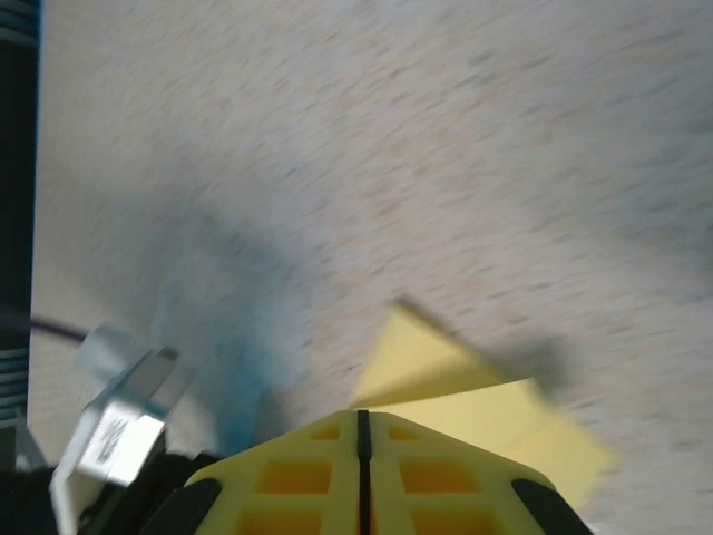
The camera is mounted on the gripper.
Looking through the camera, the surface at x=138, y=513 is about 193 mm away.
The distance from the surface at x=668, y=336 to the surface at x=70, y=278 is 535 mm.
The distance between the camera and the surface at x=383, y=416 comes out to 85 mm.
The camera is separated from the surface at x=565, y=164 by 141 mm.
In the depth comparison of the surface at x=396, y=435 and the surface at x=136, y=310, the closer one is the surface at x=396, y=435.
